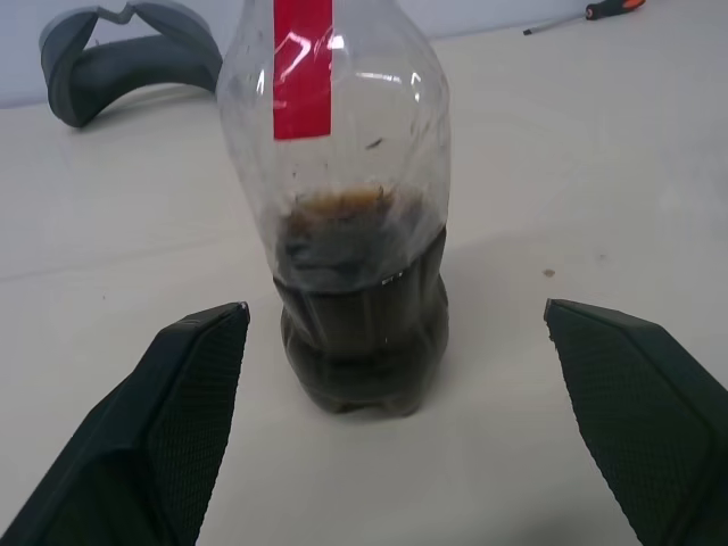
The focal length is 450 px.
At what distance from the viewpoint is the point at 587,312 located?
8.6 cm

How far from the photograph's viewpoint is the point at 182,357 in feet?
0.228

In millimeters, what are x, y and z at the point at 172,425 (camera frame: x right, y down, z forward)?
(-27, 22, 63)

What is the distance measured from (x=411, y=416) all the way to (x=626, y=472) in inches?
3.85

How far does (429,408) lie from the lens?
168 mm

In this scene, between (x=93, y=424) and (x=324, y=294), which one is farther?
(x=324, y=294)

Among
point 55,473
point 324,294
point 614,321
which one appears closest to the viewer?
point 55,473

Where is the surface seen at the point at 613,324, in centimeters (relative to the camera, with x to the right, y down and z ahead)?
(4.3, 0.9, 7.6)

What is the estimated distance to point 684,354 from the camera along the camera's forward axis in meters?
0.068

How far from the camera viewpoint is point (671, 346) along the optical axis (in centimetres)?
7.0

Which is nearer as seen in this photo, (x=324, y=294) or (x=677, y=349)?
(x=677, y=349)

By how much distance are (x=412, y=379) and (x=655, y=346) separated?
0.097 meters

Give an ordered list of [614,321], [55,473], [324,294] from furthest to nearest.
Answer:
[324,294] → [614,321] → [55,473]

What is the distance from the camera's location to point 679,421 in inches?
2.46

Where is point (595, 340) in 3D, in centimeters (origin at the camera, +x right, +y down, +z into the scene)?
(4.3, 1.2, 8.2)

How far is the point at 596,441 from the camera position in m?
0.083

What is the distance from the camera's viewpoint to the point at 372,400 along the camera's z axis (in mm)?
161

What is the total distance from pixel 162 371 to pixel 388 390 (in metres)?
0.102

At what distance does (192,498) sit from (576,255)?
0.720 ft

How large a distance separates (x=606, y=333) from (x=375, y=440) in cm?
10.4

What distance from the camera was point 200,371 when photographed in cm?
7.3
